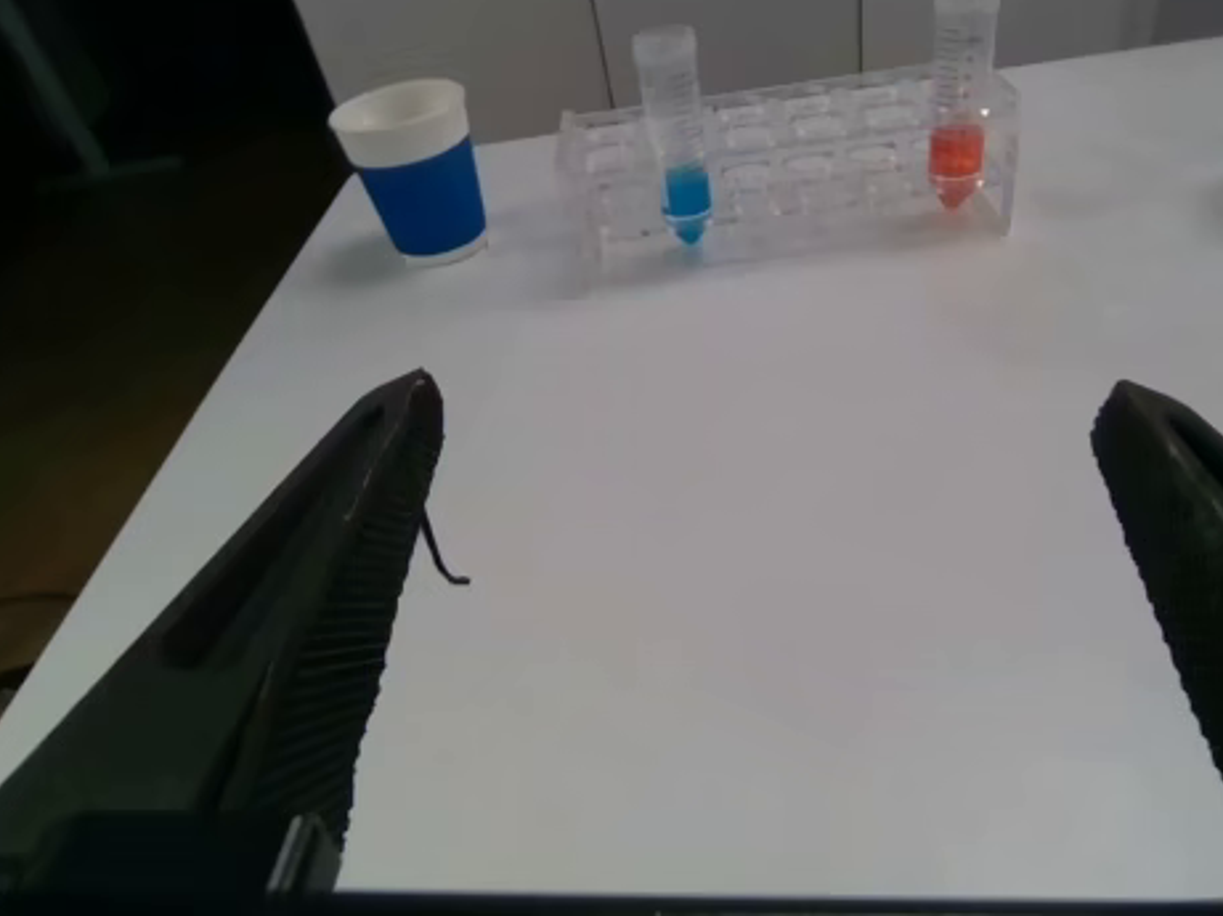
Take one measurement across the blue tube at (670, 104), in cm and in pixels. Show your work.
Real span: about 11.1 cm
Opposite edges: (662, 27), (685, 246)
Span in pixels = sqrt((685 - 662)^2 + (246 - 27)^2) = 220 px
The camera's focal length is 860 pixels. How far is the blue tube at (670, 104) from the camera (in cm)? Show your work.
Depth = focal length * real span / span in pixels = 860 * 11.1 / 220 = 43.4 cm
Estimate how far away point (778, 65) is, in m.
1.314
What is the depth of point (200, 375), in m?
1.970
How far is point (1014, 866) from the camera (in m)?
0.229
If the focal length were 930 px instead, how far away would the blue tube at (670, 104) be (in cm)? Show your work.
Depth = focal length * real span / span in pixels = 930 * 11.1 / 220 = 46.9 cm
